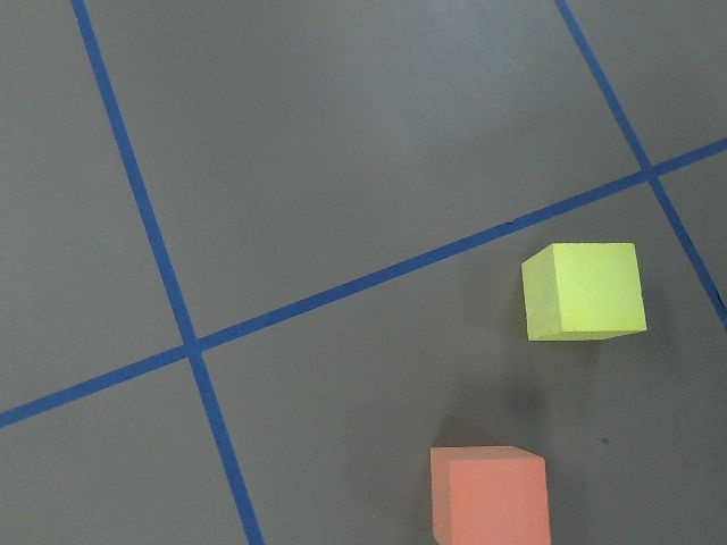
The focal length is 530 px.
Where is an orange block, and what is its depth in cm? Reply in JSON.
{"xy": [489, 488], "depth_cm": 32.3}
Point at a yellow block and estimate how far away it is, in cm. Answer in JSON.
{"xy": [582, 286], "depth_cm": 36.0}
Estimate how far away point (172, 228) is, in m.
0.408
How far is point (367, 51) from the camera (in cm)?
45.4
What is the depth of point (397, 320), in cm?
40.7
